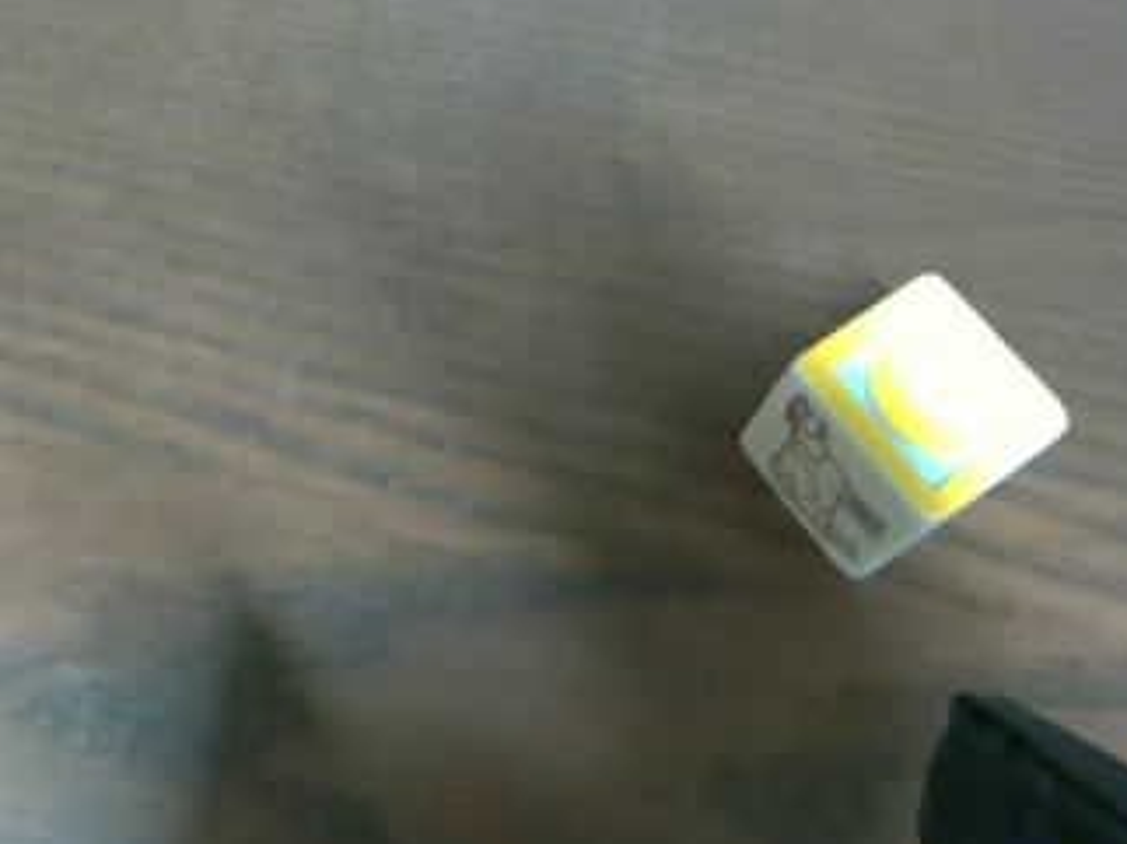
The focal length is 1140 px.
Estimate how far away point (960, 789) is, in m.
0.090
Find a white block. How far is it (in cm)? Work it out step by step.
Position in the image: (904, 414)
Endpoints: (788, 502), (1004, 340)
Apparent span = √((1004 - 788)² + (502 - 340)²) = 270 px
Real span ≈ 4.1 cm
Distance from the camera = focal length · real span / apparent span = 1140 · 4.1 / 270 = 17.3 cm
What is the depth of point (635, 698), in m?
0.176
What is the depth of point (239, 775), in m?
0.170
